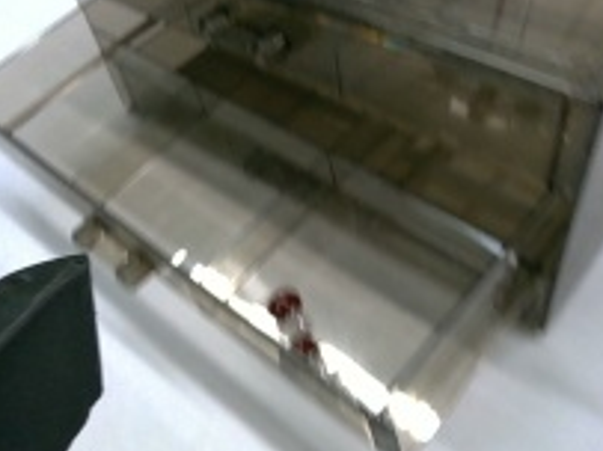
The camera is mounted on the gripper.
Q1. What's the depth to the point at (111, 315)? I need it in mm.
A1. 260 mm

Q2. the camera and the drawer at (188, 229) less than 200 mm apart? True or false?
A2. False

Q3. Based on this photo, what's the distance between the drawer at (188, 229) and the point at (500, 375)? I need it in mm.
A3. 143 mm

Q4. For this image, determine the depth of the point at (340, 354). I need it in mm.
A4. 232 mm

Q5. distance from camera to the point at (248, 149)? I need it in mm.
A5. 311 mm

